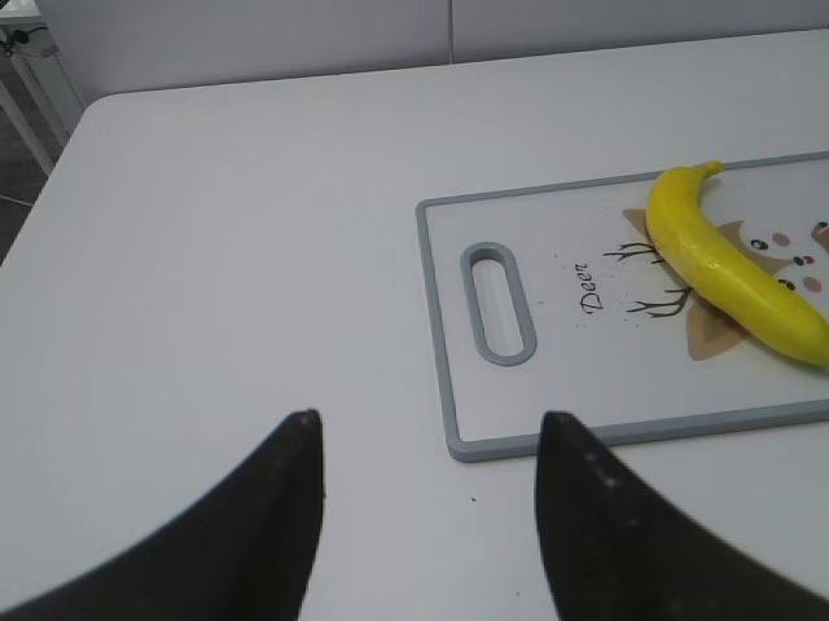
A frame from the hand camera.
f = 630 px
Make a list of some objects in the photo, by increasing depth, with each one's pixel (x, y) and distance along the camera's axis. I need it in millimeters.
- yellow banana: [705, 259]; 415 mm
- white cutting board: [618, 342]; 417 mm

